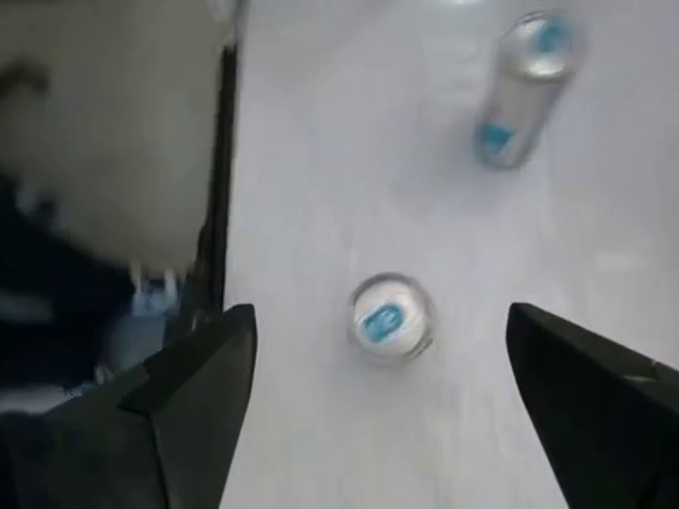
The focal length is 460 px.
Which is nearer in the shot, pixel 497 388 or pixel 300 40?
pixel 497 388

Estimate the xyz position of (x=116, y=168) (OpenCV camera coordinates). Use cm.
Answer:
(-68.9, -26.5, 142.2)

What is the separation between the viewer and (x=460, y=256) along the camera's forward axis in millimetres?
407

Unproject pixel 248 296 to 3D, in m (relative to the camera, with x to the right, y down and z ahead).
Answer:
(-0.084, 0.038, 0.424)

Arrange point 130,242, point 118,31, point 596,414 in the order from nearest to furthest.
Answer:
point 596,414 < point 130,242 < point 118,31

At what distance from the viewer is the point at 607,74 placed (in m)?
0.434

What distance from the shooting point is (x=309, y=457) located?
381mm

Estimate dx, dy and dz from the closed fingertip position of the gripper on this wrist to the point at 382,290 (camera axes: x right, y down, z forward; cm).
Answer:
(1.5, 0.3, 16.3)

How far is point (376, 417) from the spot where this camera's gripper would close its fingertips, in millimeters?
297

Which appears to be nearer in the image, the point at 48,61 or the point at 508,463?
the point at 508,463

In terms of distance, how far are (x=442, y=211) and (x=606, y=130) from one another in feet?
0.553

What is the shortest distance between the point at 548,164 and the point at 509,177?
37 mm

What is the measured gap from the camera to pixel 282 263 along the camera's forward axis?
427 mm

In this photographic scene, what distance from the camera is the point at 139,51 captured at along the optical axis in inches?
59.80

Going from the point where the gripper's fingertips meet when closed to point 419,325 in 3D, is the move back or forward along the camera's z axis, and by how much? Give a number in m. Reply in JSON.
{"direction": "forward", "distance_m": 0.154}

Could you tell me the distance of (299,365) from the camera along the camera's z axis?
0.401 metres

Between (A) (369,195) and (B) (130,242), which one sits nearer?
(A) (369,195)

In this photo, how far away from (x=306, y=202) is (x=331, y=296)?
94 millimetres

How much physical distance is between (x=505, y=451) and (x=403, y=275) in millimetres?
164

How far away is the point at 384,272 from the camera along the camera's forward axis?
1.351ft

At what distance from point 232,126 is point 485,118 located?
250mm

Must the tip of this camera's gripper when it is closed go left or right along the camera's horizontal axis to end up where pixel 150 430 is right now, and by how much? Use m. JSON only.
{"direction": "left", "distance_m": 0.035}

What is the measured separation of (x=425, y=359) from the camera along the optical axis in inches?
15.31

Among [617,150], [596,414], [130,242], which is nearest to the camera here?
[596,414]

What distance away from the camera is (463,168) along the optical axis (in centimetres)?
42.8

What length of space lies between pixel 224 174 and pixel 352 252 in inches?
5.96

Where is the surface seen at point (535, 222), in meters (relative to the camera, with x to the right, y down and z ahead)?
(0.173, -0.028, 0.406)
